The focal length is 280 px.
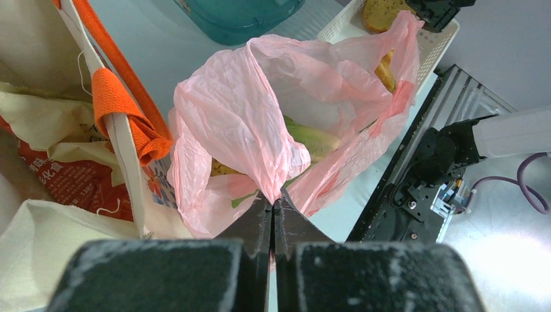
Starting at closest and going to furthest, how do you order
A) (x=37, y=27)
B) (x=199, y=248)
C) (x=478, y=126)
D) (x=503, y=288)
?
(x=199, y=248) < (x=37, y=27) < (x=478, y=126) < (x=503, y=288)

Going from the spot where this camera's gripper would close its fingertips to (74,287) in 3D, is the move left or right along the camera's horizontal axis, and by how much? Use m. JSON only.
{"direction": "left", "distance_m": 0.021}

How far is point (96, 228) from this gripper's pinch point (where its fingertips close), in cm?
11.7

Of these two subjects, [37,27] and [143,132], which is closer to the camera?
[143,132]

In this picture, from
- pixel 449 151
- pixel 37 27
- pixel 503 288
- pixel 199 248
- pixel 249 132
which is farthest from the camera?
pixel 503 288

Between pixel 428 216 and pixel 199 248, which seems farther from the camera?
pixel 428 216

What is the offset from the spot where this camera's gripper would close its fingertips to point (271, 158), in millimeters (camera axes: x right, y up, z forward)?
(-1, 18, -15)

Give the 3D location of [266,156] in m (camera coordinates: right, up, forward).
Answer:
(-0.006, 0.000, 0.135)

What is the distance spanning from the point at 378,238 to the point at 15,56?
564 mm

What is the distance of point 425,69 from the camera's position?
578 mm

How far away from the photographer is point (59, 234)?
18.5cm

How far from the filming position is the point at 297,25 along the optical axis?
0.610m

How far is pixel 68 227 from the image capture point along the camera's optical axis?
17.9cm

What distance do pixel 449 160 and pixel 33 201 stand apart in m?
0.504

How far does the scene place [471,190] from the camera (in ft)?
1.815

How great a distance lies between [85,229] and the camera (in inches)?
6.95

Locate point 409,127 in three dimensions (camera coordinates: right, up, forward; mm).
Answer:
(279, 62, 588)

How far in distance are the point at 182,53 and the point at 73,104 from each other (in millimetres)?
252

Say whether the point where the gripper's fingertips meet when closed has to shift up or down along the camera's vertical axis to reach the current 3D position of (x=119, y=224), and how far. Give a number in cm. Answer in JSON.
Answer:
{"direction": "down", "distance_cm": 2.9}

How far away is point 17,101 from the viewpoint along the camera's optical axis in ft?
0.905

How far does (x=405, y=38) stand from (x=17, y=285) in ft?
1.252

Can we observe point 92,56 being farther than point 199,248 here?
Yes

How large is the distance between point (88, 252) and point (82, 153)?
33.5 centimetres

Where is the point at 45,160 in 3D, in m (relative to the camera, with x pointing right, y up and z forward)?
(-0.278, -0.005, 0.331)

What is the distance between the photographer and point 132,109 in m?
0.206

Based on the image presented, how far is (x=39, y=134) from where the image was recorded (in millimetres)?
284

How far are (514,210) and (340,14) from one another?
528 mm
